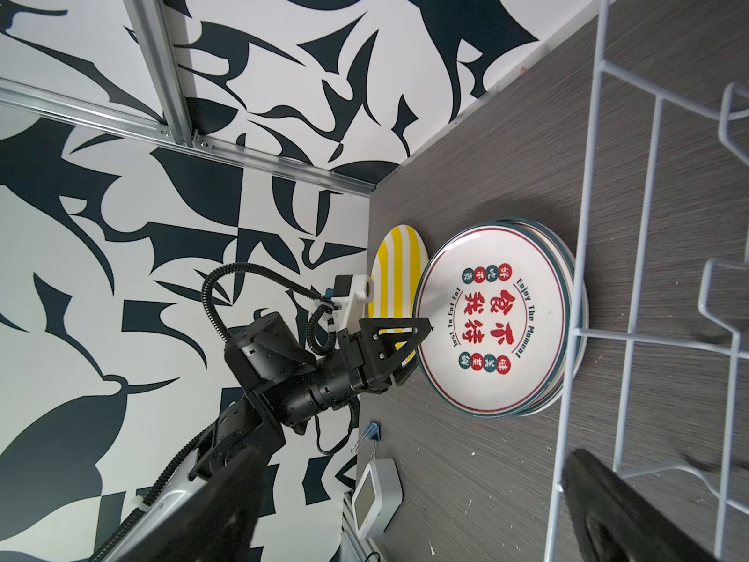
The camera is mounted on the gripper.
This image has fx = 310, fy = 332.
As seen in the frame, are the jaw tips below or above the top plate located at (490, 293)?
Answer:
below
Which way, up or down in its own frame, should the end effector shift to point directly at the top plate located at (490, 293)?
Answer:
down
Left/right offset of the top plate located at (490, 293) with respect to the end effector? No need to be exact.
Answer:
right 3 inches
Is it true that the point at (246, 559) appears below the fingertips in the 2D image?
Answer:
yes
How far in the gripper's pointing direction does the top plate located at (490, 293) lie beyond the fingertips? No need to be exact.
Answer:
10 inches
